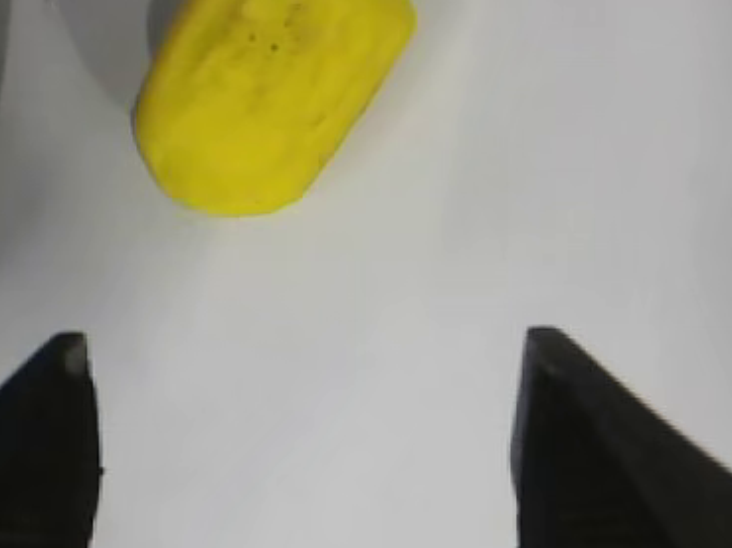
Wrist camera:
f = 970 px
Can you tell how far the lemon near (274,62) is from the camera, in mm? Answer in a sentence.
In camera coordinates, the lemon near (274,62) has a depth of 182 mm.

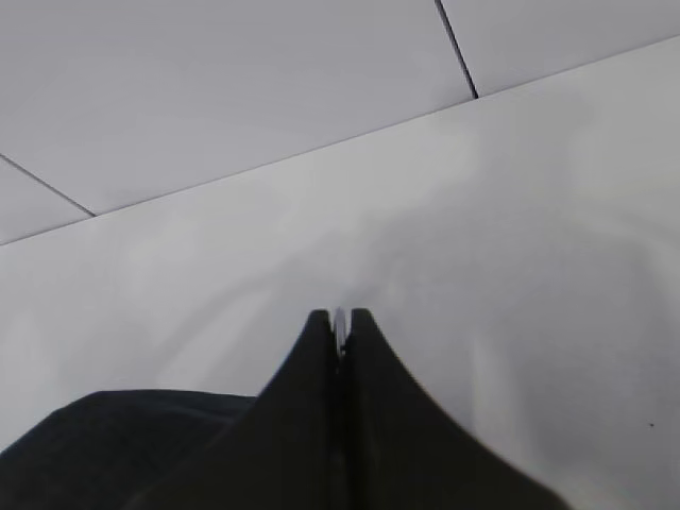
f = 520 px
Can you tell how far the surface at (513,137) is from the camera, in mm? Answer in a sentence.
In camera coordinates, the surface at (513,137) has a depth of 375 mm.

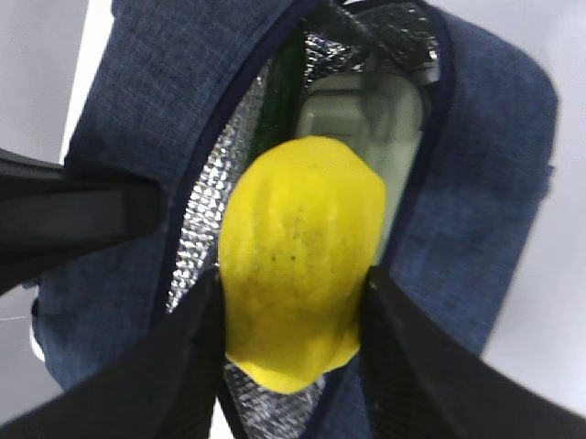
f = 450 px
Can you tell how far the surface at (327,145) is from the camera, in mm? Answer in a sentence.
In camera coordinates, the surface at (327,145) has a depth of 116 mm.

